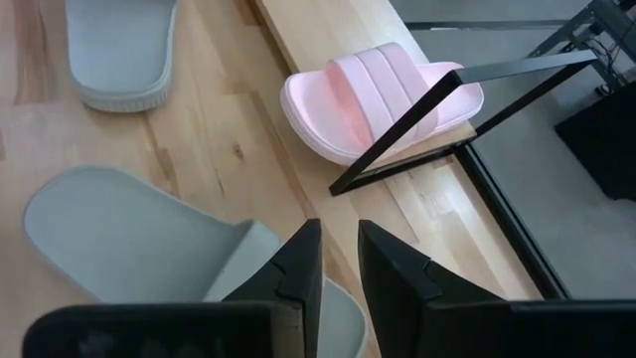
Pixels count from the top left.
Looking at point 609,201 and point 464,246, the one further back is point 609,201.
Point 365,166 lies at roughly 28 cm from the camera.
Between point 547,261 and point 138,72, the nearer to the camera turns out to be point 138,72.
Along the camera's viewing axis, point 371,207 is 35 cm out.
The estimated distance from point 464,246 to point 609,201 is 237 cm.
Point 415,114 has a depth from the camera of 22 cm.
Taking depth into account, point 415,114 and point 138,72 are 24 cm apart.
